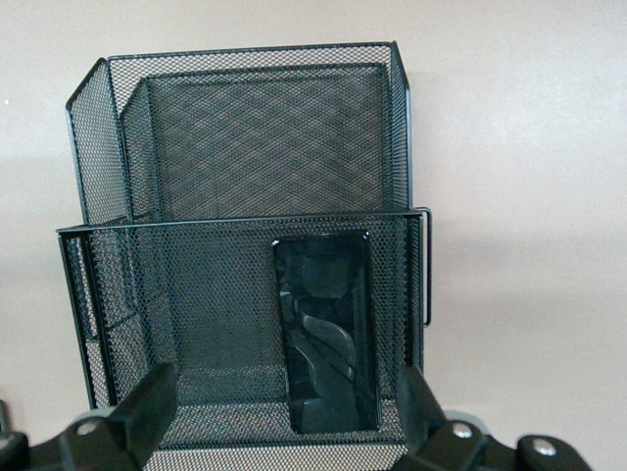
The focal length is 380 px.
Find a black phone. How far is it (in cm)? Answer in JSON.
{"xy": [323, 270], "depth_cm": 27.2}
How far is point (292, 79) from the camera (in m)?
0.379
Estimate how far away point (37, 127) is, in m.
0.394
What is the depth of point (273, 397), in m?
0.389
